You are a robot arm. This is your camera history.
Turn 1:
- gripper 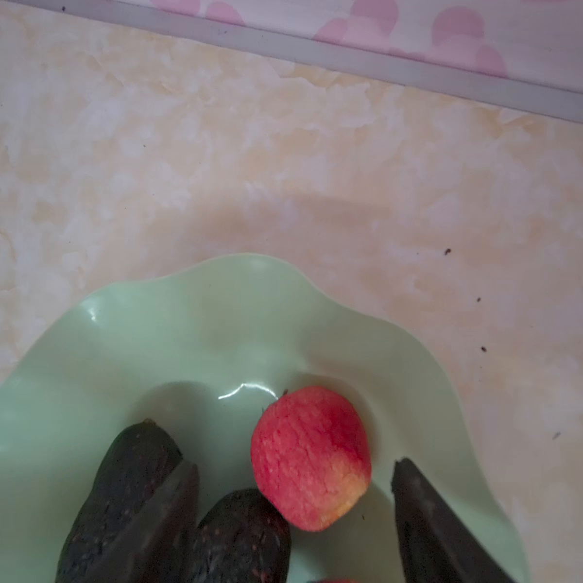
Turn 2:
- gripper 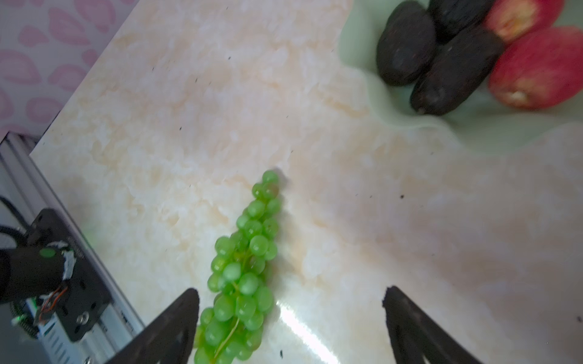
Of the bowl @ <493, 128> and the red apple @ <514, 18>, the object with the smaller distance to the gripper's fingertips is the bowl.
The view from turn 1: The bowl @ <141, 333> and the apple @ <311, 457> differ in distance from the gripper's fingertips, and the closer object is the apple.
